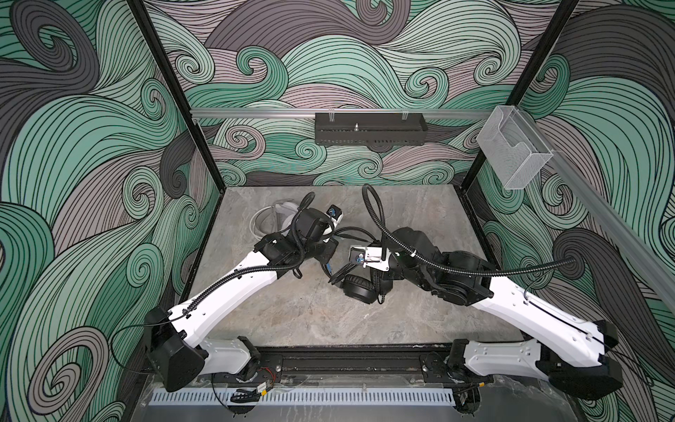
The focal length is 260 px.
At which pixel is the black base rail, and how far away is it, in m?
(278, 364), 0.748 m
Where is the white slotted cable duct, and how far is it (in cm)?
(304, 397), 71.0 cm
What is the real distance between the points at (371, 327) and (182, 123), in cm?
100.9
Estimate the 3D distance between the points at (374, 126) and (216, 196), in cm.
82.3
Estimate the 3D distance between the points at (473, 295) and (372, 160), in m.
0.86
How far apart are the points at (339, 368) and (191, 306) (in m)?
0.53
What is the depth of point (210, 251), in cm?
101.2
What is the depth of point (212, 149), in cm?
113.2
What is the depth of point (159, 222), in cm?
84.0
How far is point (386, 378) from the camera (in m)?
0.73
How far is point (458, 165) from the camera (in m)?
1.21
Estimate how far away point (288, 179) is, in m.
1.24
